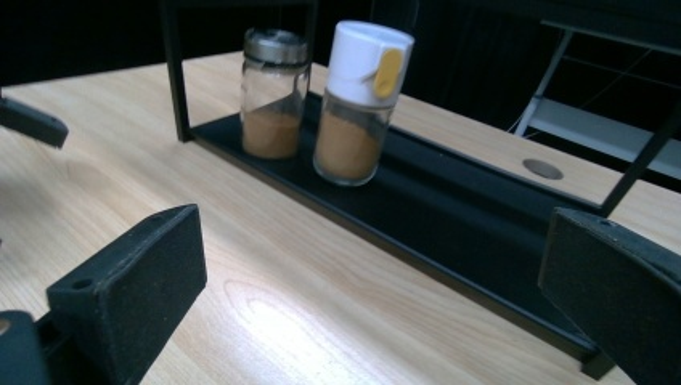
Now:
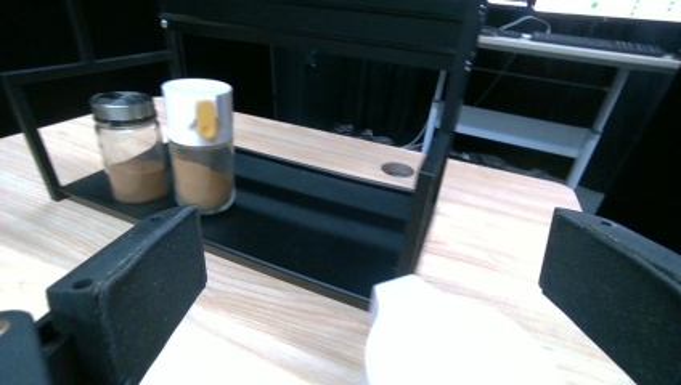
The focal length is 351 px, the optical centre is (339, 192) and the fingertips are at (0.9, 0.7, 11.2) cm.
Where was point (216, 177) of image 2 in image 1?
[369, 144]
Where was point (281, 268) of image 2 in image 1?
[443, 267]
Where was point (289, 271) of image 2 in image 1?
[453, 273]
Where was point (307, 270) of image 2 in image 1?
[472, 275]
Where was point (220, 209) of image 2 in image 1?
[360, 182]
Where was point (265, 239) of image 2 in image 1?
[415, 229]
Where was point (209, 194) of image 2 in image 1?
[354, 163]
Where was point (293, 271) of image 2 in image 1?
[457, 274]
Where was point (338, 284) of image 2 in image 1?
[514, 301]
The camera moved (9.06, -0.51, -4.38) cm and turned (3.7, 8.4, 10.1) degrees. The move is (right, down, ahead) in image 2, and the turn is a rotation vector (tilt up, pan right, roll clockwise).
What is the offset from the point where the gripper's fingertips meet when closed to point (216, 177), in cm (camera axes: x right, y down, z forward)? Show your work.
Same point in image 1: (369, 144)
Lens distortion: small
Without the rotation = (369, 144) rotated by (-3.7, -8.4, -10.1) degrees = (311, 167)
Parallax in x = 311 - 216 = 95 px
Pixels from centre = 311 - 339 = -28 px
Depth = (focal length * move right - pixels from centre * move ahead) / parallax = (351 * 9.06 - (-28) * (-4.38)) / 95 = (3180.06 - 122.64) / 95 = 3057.42 / 95 = 32.2 cm
Right of the camera = (x - centre x) * depth / focal length = (216 - 339) * 32.2 / 351 = -11.3 cm
Down from the camera = (y - centre y) * depth / focal length = (177 - 192) * 32.2 / 351 = -1.4 cm
Offset = (right, down, depth) - fingertips = (-11.3, -1.4, 32.2) - (0.9, 0.7, 11.2) = (-12.2, -2.1, 21.0) cm
Between the fingers? no
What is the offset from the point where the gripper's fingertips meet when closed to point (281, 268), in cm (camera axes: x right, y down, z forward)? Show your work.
Same point in image 1: (443, 267)
Lens distortion: small
Without the rotation = (443, 267) rotated by (-3.7, -8.4, -10.1) degrees = (403, 273)
Parallax in x = 403 - 281 = 122 px
Pixels from centre = 403 - 339 = 64 px
Depth = (focal length * move right - pixels from centre * move ahead) / parallax = (351 * 9.06 - 64 * (-4.38)) / 122 = (3180.06 - (-280.32)) / 122 = 3460.38 / 122 = 28.4 cm
Right of the camera = (x - centre x) * depth / focal length = (281 - 339) * 28.4 / 351 = -4.7 cm
Down from the camera = (y - centre y) * depth / focal length = (268 - 192) * 28.4 / 351 = 6.1 cm
Offset = (right, down, depth) - fingertips = (-4.7, 6.1, 28.4) - (0.9, 0.7, 11.2) = (-5.6, 5.4, 17.2) cm
Between the fingers? no
